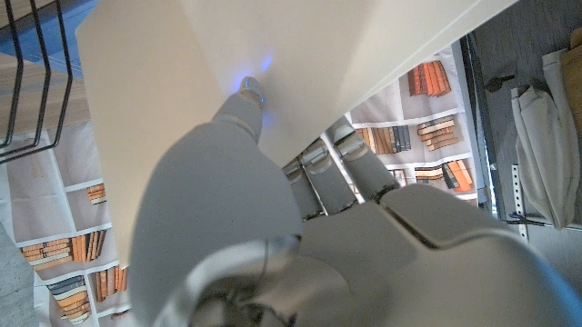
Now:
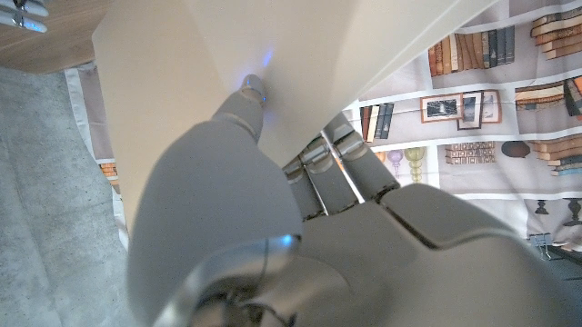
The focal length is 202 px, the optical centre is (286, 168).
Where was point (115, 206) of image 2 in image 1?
[37, 295]
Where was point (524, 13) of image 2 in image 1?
[412, 118]
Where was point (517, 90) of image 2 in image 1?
[416, 169]
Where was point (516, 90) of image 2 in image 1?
[415, 169]
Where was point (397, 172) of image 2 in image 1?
hidden
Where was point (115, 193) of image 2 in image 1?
[38, 279]
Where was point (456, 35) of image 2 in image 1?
[372, 129]
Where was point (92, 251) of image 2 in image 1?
out of view
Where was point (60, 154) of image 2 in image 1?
out of view
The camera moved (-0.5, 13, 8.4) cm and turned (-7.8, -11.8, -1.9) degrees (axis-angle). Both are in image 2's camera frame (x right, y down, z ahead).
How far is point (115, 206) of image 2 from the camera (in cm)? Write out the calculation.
Match in image 1: (37, 295)
Lens distortion: small, but non-square pixels can throw off triangulation
Estimated depth ~ 87.3 cm
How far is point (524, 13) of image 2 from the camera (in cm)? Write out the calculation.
Match in image 1: (412, 118)
Lens distortion: small, but non-square pixels can throw off triangulation
Estimated depth ~ 53.9 cm
